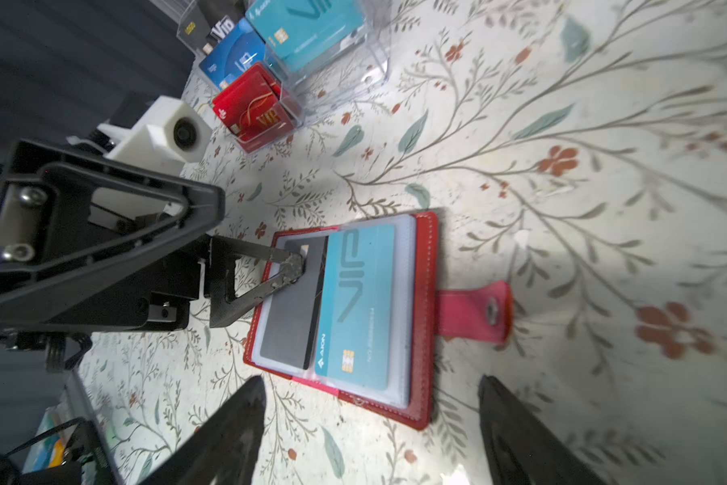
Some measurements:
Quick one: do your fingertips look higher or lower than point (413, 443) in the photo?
Higher.
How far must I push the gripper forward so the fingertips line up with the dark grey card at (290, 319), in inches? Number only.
3.5
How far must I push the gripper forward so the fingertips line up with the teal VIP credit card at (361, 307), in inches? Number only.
2.5
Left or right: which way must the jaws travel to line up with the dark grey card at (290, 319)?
left
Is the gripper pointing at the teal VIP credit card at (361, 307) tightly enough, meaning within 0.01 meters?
No.
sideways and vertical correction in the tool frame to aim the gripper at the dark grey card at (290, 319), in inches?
left 2.3 / down 2.0
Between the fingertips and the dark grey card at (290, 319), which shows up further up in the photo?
The dark grey card at (290, 319).
